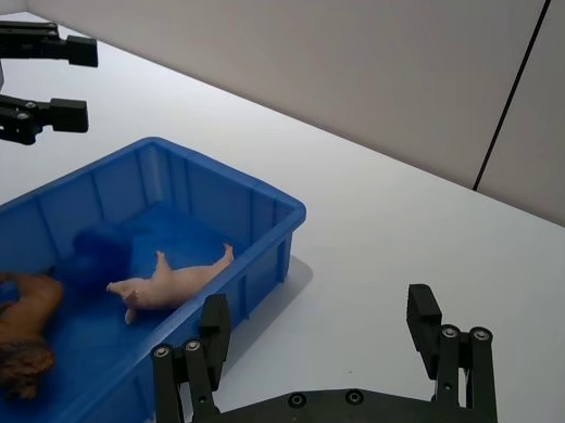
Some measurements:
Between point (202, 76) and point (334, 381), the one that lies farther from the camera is point (202, 76).
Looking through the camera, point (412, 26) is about 45.6 cm away.
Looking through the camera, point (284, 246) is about 33.4 cm away.
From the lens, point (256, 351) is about 31.5 cm away.
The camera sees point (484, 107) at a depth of 45.1 cm.
